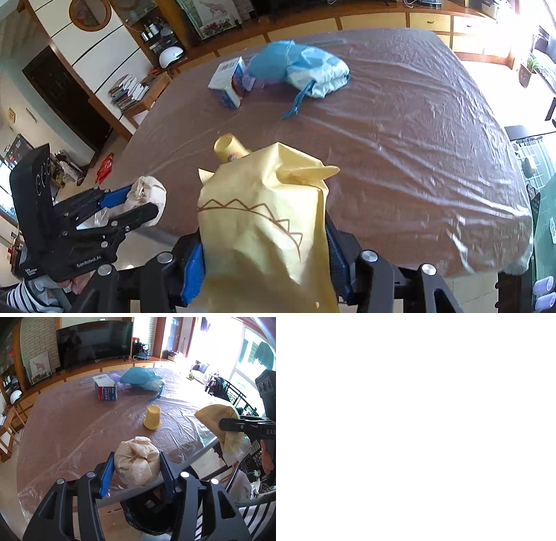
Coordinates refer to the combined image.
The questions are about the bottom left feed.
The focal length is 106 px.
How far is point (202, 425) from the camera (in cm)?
23.1
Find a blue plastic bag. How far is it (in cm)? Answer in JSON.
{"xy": [141, 378], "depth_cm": 25.3}
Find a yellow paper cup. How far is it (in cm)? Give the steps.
Location: (153, 417)
Edge pixels: (152, 405), (152, 430)
Span in the image = 430 - 405 = 25 px
True span ~ 4.7 cm
Depth = focal length * true span / span in the image = 106 * 4.7 / 25 = 19.9 cm
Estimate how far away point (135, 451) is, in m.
0.101
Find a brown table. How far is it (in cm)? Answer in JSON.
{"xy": [69, 424], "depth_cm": 19.7}
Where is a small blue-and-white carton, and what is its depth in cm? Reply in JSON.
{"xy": [105, 387], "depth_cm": 23.3}
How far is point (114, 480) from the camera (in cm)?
13.8
